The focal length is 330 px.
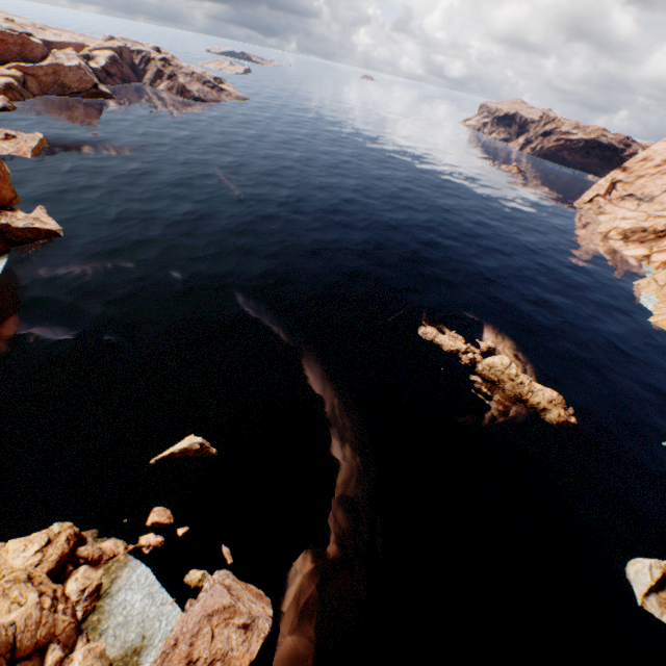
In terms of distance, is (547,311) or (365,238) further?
(365,238)

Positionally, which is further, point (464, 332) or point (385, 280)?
point (385, 280)

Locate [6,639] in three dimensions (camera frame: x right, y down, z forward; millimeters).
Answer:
(-12728, 11957, 12992)

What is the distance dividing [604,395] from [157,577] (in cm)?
4437

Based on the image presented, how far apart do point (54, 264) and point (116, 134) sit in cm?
5431

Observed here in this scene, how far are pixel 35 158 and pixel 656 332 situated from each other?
342 feet

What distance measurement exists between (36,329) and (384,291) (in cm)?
3745

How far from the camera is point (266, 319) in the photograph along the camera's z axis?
36812 millimetres

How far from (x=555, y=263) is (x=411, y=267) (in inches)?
1228

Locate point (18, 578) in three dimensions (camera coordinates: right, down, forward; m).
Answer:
(-14.84, 11.55, 15.70)

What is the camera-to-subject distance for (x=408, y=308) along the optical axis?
4303cm

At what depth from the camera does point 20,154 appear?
57.7m

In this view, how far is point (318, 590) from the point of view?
19.8m

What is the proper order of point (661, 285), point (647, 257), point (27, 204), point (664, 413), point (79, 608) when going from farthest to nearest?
point (647, 257), point (661, 285), point (27, 204), point (664, 413), point (79, 608)

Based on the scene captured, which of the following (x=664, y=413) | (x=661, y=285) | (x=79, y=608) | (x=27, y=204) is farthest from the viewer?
(x=661, y=285)

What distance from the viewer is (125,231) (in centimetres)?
4534

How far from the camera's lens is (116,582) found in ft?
60.0

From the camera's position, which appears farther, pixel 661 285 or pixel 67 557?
pixel 661 285

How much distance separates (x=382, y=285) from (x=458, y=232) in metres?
29.3

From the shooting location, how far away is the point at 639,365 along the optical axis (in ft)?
139

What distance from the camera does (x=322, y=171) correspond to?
262ft

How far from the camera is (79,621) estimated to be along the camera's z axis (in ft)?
54.0

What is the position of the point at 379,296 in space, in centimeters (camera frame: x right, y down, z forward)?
(613, -489, 4409)
